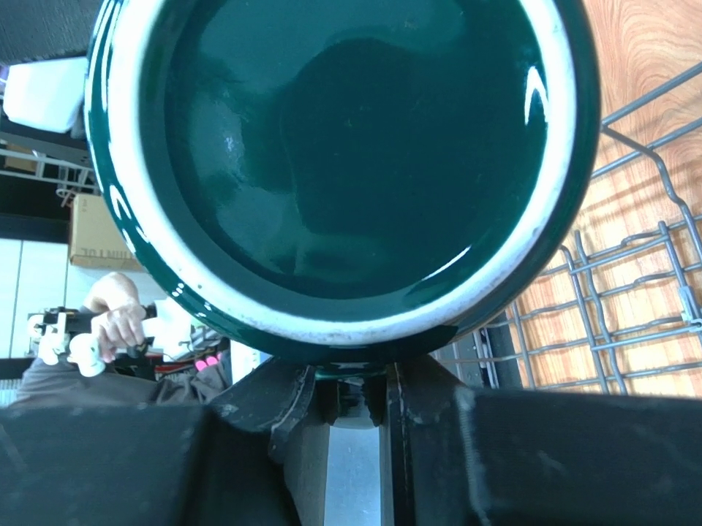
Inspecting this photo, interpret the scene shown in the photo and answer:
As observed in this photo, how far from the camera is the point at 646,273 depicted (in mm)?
319

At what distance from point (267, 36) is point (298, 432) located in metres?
0.070

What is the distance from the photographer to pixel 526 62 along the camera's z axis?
8.4cm

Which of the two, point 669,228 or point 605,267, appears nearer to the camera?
point 669,228

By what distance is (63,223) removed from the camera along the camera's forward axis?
146.61 inches

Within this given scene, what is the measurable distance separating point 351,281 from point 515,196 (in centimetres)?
3.5

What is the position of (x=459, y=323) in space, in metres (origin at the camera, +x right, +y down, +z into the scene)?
(0.021, 0.011, 0.089)

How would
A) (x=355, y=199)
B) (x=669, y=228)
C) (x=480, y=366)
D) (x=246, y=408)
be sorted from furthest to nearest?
(x=480, y=366) > (x=669, y=228) > (x=355, y=199) > (x=246, y=408)

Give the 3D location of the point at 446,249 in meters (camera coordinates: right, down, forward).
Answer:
(0.019, -0.003, 0.093)

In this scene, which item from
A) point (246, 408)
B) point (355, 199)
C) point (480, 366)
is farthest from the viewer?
point (480, 366)

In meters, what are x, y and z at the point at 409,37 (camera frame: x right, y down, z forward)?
(0.011, -0.041, 0.086)

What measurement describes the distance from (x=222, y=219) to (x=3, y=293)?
156.74 inches

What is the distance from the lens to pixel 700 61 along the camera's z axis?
302 mm

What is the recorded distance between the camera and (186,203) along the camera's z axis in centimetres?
9.2

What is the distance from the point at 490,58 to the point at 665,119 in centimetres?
30.6

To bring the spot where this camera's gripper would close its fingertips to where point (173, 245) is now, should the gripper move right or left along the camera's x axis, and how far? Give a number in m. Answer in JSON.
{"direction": "left", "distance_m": 0.033}

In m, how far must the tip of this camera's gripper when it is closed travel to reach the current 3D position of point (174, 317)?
0.971

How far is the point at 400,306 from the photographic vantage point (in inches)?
3.51

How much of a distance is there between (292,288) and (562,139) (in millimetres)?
57

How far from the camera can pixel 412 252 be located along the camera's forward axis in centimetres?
9.3

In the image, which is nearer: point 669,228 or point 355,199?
point 355,199

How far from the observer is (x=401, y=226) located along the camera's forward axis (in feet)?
0.304

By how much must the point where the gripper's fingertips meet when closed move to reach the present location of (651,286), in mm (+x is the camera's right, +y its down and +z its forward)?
(203, -1, 166)

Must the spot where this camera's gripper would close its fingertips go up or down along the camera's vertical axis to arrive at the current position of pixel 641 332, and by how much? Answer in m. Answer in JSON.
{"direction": "down", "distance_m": 0.031}

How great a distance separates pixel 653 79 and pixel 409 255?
33.3 cm

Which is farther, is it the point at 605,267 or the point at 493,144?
the point at 605,267

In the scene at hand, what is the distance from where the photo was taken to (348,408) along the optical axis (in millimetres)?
106
